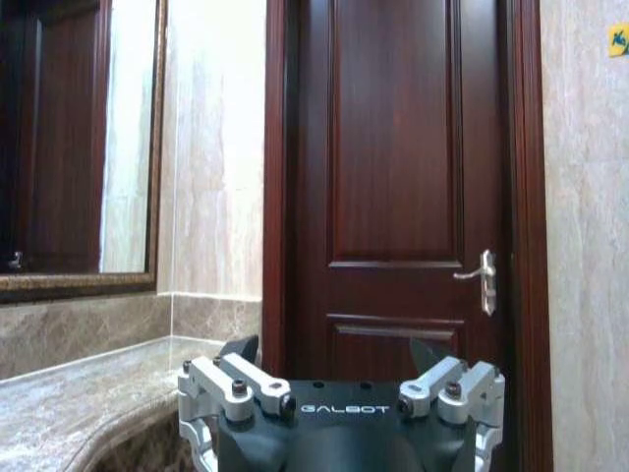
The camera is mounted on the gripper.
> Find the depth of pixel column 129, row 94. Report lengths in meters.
1.204 meters.
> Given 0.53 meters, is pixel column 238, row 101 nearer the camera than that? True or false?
False.
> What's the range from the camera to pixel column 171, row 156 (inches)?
46.8 inches.
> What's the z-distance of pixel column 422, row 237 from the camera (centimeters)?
102.0 centimeters.
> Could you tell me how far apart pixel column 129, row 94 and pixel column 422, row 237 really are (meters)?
1.132 meters.
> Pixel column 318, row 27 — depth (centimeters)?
117.2 centimeters.
